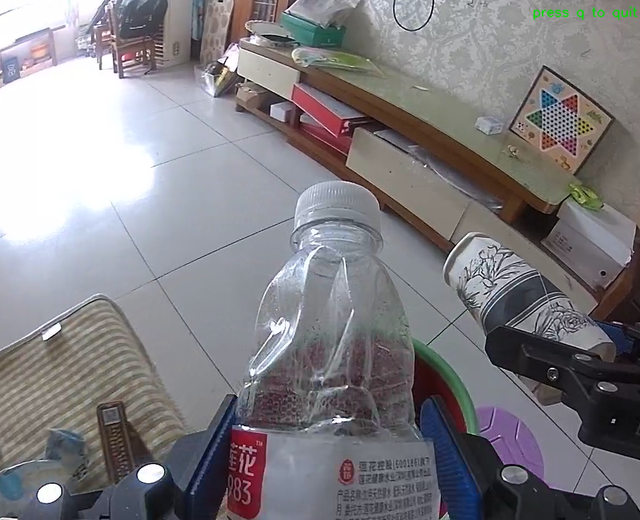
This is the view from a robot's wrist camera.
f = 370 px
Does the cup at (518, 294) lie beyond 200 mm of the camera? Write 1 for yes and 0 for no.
0

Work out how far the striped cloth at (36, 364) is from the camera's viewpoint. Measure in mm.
It's roughly 273 mm from the lens.

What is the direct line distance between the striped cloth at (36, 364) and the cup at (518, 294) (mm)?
Looks like 403 mm.

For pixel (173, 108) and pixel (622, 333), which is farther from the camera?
Pixel (173, 108), I'd say.

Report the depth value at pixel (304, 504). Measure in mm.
It's about 72 mm away.

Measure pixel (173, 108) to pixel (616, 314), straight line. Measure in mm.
~2276 mm

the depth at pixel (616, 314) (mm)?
The depth is 978 mm.

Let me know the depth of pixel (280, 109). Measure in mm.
Depth: 1524 mm.

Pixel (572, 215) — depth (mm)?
That's 824 mm.

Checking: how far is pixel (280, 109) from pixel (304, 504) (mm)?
Around 1633 mm, point to point.

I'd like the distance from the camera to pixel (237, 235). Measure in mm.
About 1113 mm.

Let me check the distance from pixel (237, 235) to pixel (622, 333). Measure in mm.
Close to 1060 mm.

